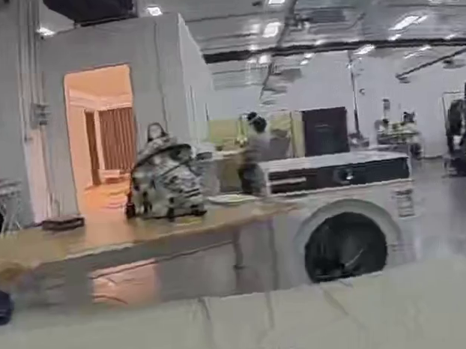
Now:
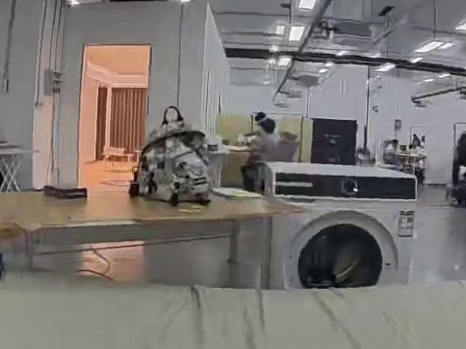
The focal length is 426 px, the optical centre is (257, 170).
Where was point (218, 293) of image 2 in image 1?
[226, 302]
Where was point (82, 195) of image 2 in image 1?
[80, 224]
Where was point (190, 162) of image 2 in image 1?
[181, 175]
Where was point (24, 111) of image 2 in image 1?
[14, 149]
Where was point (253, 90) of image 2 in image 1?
[239, 92]
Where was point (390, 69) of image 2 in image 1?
[370, 50]
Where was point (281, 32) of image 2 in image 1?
[257, 31]
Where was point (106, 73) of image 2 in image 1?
[90, 97]
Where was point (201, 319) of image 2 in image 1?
[212, 329]
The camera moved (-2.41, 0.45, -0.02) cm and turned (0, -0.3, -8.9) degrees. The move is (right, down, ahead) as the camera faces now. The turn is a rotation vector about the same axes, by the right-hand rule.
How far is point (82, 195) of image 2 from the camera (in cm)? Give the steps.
In image 1: (80, 224)
Lens distortion: too large to triangulate
Depth ≈ 143.2 cm
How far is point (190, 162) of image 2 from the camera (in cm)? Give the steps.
In image 1: (181, 175)
Lens distortion: small
With the camera's turn undone = (181, 175) rotated by (0, 0.3, 8.9) degrees = (183, 163)
Shift in x = 183 - 190 = -7 px, too small to triangulate
Depth ≈ 145.3 cm
